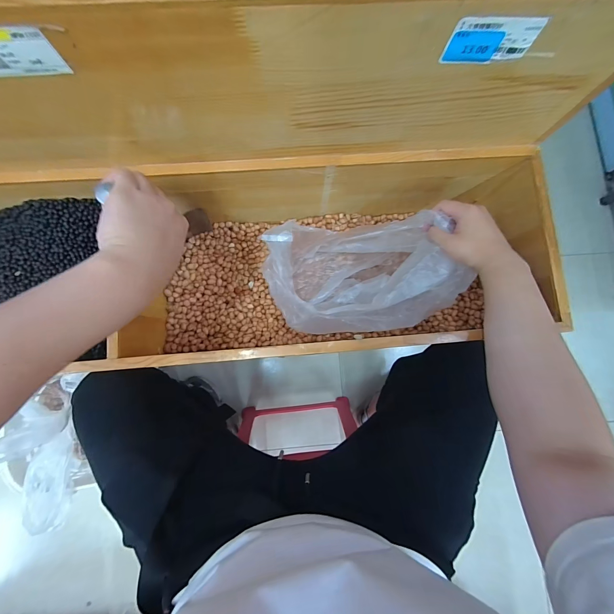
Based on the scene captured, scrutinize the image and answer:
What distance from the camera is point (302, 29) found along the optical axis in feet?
0.800

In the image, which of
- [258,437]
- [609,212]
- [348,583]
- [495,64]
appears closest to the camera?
[348,583]

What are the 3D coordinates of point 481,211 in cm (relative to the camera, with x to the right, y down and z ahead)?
(23.9, -13.0, 40.6)

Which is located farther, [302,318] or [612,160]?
[612,160]

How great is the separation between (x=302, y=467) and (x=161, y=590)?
23.0 centimetres

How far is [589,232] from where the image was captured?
1216mm

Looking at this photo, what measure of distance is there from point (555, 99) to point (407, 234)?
22.2cm

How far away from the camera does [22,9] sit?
0.214 m

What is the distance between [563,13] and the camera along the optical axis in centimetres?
24.9

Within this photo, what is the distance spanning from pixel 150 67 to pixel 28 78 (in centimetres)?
11.1

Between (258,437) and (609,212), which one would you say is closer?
(258,437)

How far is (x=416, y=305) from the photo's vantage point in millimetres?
471

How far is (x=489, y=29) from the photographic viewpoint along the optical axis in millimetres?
257

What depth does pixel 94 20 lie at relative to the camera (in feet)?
0.734

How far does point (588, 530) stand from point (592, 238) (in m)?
1.441

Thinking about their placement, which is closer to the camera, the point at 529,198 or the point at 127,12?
the point at 127,12

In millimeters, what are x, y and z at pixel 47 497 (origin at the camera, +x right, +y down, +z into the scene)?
(-614, 452, 702)

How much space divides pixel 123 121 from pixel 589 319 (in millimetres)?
1704

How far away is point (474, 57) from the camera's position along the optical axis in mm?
280

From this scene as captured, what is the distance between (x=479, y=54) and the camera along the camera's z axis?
278 mm

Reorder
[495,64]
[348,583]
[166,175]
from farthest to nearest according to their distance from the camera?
[166,175] → [495,64] → [348,583]

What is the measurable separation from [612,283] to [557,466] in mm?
1313

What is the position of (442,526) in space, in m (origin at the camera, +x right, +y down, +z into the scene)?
(0.206, 0.334, 0.450)
